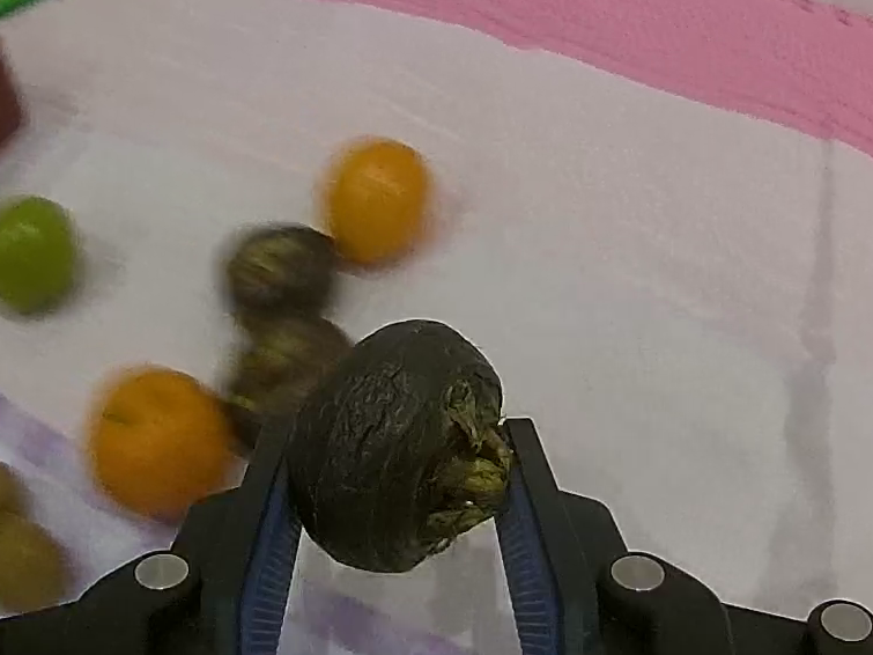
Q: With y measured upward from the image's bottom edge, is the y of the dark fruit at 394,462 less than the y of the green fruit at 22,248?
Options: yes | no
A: yes
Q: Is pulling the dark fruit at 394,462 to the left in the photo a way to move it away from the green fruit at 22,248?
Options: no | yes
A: no
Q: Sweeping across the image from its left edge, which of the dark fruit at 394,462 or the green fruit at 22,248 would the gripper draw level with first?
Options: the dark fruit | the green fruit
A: the green fruit
